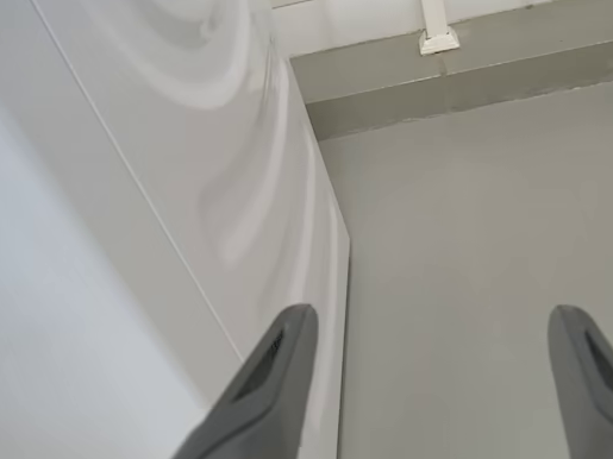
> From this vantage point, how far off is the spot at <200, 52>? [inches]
17.5
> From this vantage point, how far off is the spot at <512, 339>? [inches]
24.3
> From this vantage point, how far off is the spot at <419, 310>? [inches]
27.7
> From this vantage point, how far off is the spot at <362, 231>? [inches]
34.6
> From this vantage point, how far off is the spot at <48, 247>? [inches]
11.0
